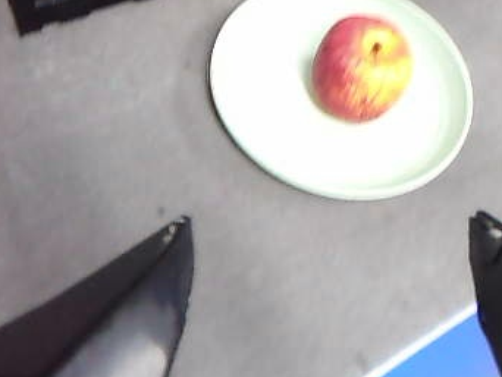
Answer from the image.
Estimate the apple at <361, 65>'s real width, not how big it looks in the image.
Approx. 6.7 centimetres
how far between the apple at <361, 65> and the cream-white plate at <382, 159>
Approx. 7.5 centimetres
